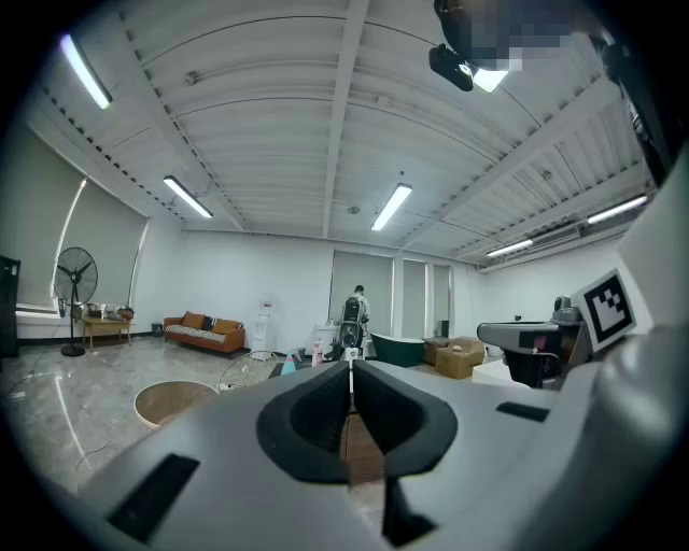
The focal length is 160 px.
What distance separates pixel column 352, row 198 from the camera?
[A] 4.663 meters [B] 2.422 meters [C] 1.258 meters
[B]
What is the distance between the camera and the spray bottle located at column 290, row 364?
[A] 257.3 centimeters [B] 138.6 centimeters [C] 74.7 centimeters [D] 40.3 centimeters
[C]
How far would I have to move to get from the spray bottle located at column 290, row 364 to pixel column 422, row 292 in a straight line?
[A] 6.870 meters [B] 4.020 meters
[B]
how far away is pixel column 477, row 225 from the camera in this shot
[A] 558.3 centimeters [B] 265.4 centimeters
[B]
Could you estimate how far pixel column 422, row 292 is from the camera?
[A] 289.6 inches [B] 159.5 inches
[B]
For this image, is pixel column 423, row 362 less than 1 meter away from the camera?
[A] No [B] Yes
[A]
